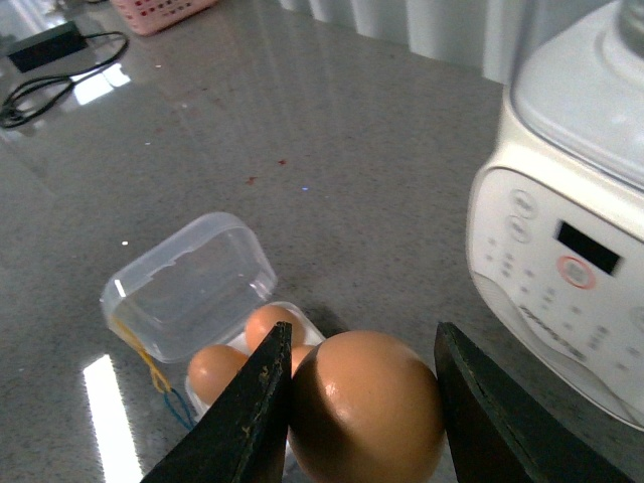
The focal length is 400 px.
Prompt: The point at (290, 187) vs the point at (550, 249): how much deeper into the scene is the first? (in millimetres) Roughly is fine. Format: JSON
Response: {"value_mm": 266}

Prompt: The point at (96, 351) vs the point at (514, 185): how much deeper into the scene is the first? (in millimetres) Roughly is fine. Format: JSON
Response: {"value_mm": 175}

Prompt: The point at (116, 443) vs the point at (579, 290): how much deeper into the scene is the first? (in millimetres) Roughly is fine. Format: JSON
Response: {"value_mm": 111}

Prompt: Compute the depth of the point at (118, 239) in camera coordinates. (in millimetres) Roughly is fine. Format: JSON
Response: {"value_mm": 470}

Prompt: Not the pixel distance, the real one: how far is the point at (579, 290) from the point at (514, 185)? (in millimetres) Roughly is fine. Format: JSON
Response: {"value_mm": 60}

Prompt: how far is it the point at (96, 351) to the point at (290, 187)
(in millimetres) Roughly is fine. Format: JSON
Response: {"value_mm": 256}

